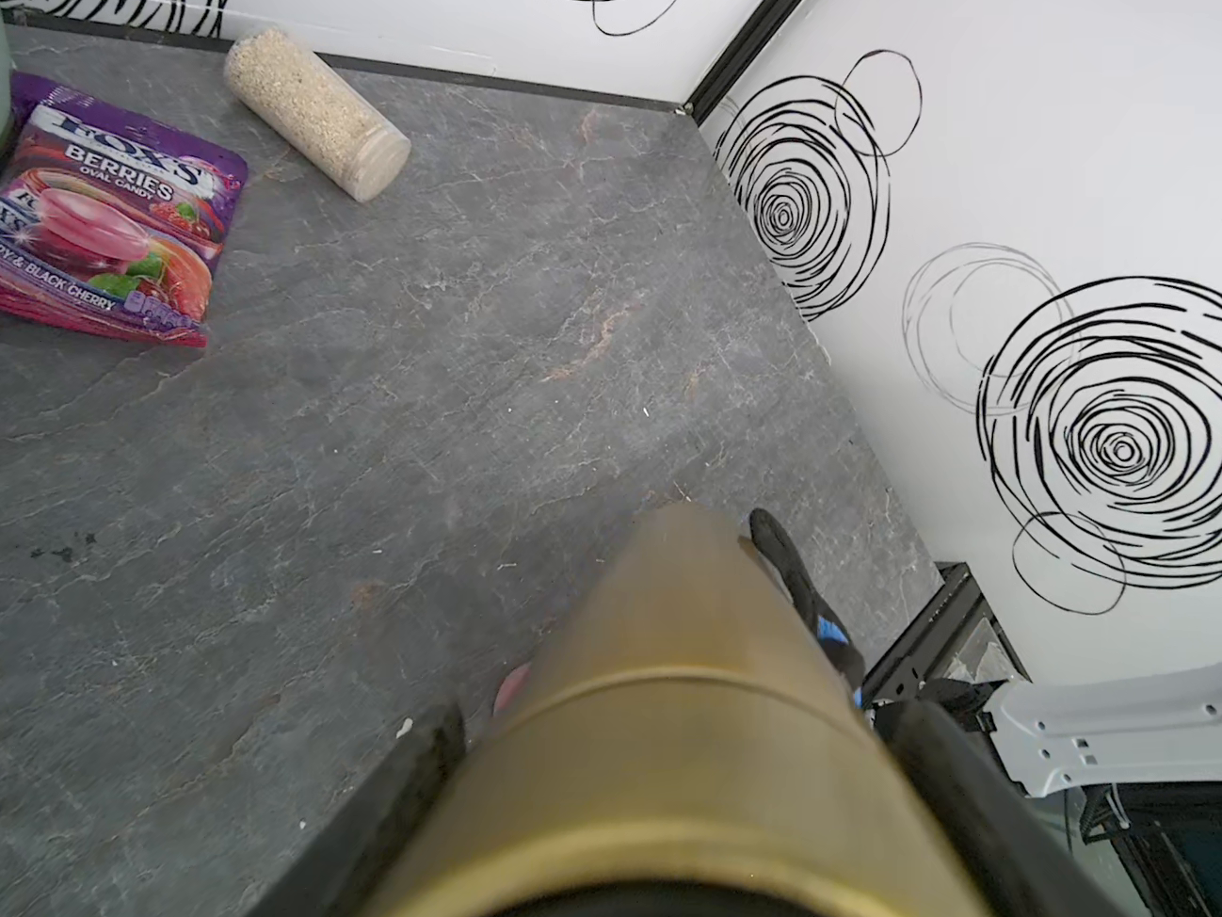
grip width for the rough beige roll located at (x=277, y=73) (centimetres): 6.2
